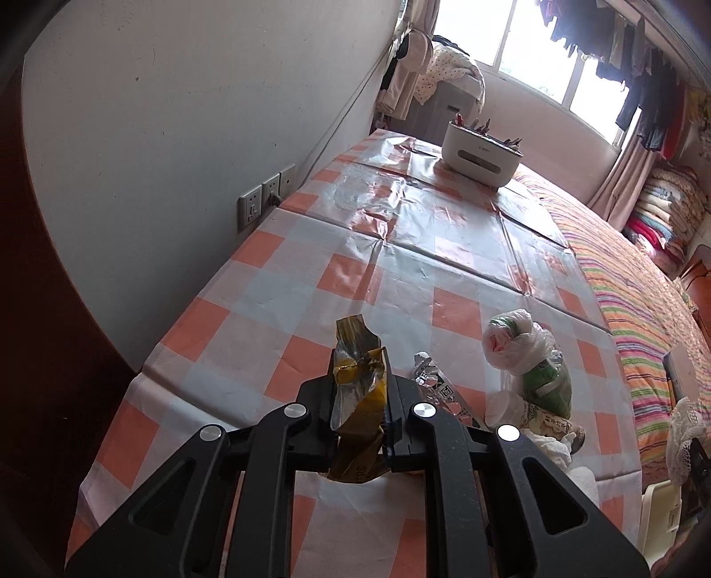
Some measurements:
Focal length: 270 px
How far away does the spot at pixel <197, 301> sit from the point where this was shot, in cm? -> 21
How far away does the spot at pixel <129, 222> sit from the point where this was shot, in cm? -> 27
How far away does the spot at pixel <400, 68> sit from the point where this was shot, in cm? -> 110
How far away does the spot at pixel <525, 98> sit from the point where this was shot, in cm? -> 161
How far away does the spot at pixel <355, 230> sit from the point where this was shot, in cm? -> 32
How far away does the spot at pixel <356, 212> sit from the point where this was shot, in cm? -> 36
